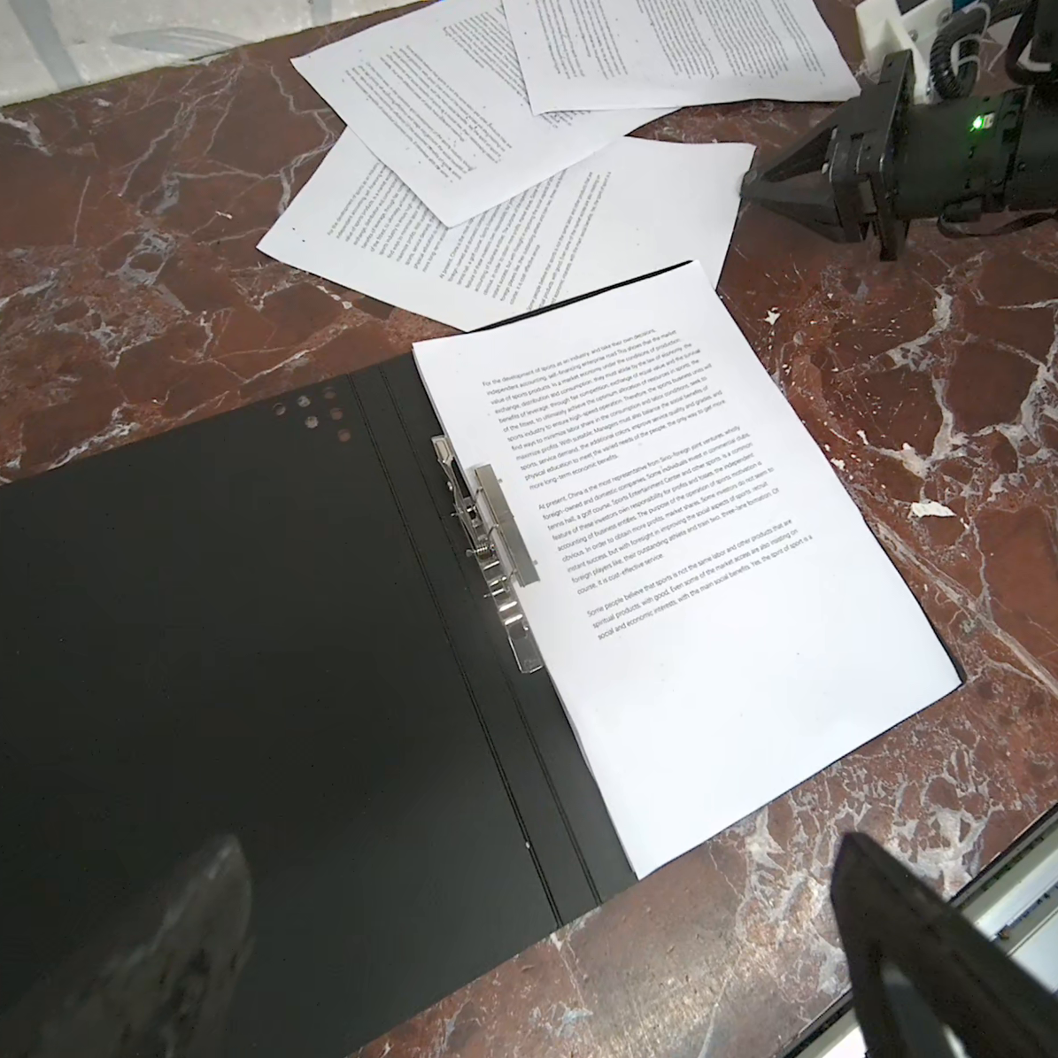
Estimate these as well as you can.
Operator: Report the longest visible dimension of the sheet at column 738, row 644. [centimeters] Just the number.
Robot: 29.9
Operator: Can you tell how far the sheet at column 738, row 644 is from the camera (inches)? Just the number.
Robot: 12.8
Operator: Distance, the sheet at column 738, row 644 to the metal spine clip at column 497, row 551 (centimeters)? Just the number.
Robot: 14.0
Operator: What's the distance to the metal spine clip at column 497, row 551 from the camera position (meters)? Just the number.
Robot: 0.331
